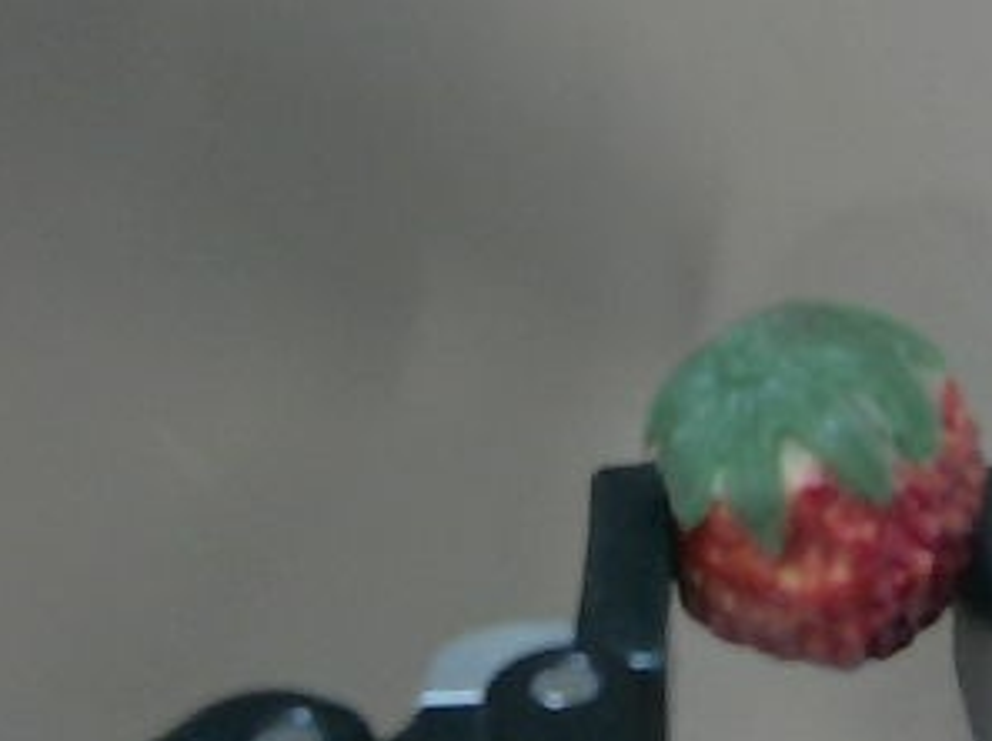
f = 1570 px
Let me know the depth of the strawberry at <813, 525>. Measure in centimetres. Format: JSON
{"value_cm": 13.7}
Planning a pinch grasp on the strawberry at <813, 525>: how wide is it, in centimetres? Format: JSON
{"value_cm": 2.9}
